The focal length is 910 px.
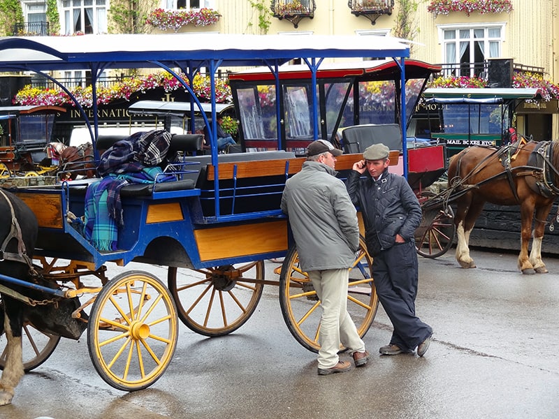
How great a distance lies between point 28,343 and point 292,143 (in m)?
3.90

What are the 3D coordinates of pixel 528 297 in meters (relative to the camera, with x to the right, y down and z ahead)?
(2.81, 1.00, 10.26)

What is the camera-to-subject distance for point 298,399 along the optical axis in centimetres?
654

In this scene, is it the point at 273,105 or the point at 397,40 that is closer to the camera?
the point at 397,40

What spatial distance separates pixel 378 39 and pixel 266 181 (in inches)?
72.1

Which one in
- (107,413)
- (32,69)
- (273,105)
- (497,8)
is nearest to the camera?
(107,413)

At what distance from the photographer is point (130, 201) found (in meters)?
6.89

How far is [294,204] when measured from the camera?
23.4 feet

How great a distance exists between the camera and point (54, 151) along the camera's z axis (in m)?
20.3

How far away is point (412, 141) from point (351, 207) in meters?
7.30

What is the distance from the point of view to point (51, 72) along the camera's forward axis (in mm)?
29703

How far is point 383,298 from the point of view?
7656 mm

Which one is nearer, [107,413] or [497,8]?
[107,413]

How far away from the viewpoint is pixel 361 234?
845cm

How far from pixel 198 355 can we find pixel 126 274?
4.95 ft

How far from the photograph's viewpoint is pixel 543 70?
92.1ft

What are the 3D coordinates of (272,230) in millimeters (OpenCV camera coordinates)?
(-57, 177, 7820)

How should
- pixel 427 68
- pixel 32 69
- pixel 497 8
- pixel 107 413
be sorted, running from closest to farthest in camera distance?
pixel 107 413
pixel 32 69
pixel 427 68
pixel 497 8

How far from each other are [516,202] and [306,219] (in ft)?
20.2

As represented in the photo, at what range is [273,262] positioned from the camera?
43.8 ft

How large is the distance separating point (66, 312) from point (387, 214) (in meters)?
2.71

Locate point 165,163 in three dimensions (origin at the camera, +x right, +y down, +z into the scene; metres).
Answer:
(-0.92, -0.38, 7.38)

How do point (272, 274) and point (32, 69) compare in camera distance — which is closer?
point (32, 69)
